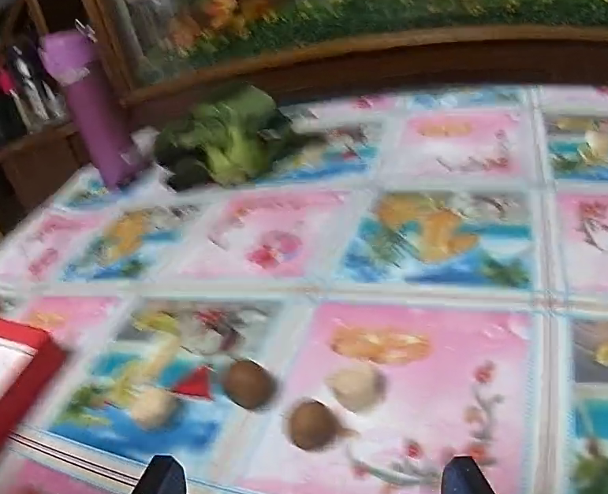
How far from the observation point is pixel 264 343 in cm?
26.6

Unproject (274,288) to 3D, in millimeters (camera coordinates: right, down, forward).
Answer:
(-19, 26, 308)

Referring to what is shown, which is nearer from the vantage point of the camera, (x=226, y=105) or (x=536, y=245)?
(x=536, y=245)

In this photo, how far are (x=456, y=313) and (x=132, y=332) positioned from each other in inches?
8.16

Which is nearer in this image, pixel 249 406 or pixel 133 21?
pixel 249 406

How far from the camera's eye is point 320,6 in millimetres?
1231

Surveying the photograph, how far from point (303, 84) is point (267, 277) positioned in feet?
3.424

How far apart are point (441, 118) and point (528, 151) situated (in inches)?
4.30

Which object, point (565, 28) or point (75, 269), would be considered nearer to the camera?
point (75, 269)

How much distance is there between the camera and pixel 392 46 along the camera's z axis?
1.127 m

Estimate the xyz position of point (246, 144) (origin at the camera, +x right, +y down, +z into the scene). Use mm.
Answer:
(-54, -98, 450)

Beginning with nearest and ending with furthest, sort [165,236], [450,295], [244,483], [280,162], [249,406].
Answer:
[244,483], [249,406], [450,295], [165,236], [280,162]

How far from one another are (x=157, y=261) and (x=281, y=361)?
18.1cm

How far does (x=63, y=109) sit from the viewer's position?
158.0 centimetres

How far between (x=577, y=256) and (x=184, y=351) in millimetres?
246

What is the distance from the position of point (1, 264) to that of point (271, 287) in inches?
14.67

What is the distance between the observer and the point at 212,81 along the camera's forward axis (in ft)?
4.350

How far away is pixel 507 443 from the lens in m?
0.176

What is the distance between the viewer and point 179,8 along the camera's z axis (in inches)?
52.00

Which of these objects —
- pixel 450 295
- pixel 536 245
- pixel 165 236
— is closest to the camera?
pixel 450 295

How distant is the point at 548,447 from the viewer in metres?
0.167

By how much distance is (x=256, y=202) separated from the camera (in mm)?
430

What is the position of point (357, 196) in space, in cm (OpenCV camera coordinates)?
(4.3, -4.1, 38.8)
